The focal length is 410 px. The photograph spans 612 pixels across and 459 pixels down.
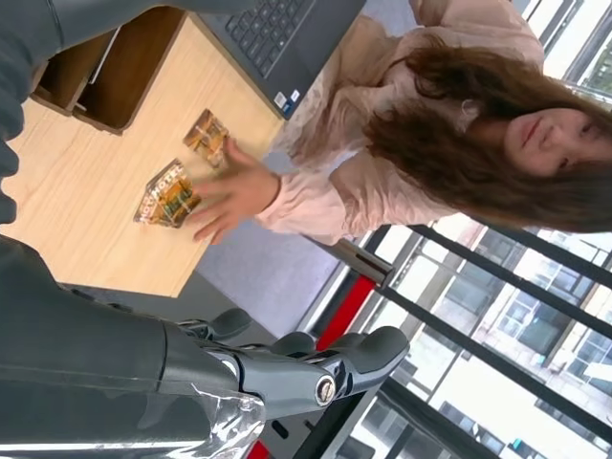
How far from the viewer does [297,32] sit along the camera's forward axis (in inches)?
21.99

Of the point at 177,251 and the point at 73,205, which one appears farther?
the point at 177,251

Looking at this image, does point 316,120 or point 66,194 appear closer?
point 66,194

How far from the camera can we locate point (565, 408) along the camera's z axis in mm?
2566

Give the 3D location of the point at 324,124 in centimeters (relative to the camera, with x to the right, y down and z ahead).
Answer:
(3.3, -18.8, 74.4)

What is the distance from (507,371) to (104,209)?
9.754 ft

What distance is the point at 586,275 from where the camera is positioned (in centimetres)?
269.8

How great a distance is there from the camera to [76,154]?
16.06 inches

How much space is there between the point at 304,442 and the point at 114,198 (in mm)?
654

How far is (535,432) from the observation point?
8.625ft

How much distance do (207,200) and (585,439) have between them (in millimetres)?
2951

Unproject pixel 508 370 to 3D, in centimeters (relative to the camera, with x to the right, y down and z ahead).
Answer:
(135.7, 94.8, 278.7)

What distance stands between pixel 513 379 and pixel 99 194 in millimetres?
2996

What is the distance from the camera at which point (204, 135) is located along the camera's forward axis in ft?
1.751

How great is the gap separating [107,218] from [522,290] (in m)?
3.014

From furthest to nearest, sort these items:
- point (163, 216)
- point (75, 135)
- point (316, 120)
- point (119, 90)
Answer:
point (316, 120) → point (163, 216) → point (75, 135) → point (119, 90)

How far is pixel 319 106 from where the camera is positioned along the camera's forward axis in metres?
0.732

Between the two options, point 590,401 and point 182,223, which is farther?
point 590,401

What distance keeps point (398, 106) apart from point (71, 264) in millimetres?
511

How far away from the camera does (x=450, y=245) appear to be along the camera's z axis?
3201mm

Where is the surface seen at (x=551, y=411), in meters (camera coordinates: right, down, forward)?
(1.557, 1.158, 2.636)

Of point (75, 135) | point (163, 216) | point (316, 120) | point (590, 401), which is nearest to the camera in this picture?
point (75, 135)

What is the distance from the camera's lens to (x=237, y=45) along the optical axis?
48.8cm
